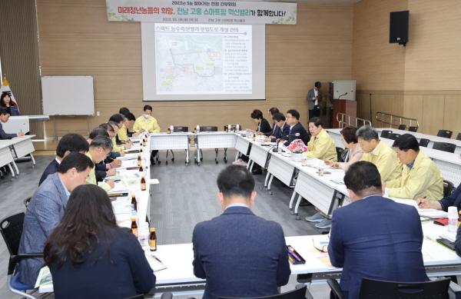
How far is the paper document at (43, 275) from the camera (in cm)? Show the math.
Opposite edges: (43, 266), (43, 285)
Actual size ≈ 10.6 cm
Size in the image = 285 − 266 = 19 px
Focal length ≈ 420 px
Distance = focal length × actual size / size in the image = 420 × 10.6 / 19 = 234.3 cm
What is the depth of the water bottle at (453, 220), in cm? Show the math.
Opposite edges: (453, 206), (453, 232)
Actual size ≈ 18.3 cm
Size in the image = 232 − 206 = 26 px
Distance = focal length × actual size / size in the image = 420 × 18.3 / 26 = 295.6 cm
